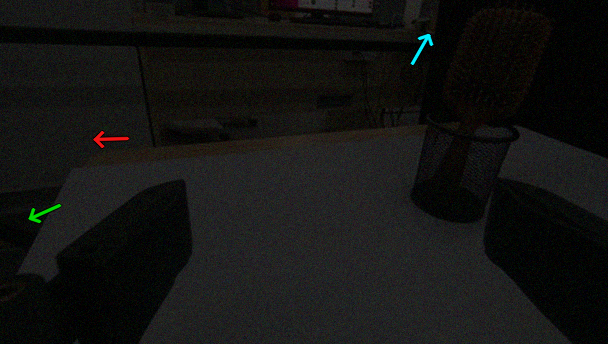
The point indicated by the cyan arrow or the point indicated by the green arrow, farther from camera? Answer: The point indicated by the cyan arrow.
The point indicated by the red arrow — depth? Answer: ~1240 mm.
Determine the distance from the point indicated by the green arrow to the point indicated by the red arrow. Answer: ~373 mm.
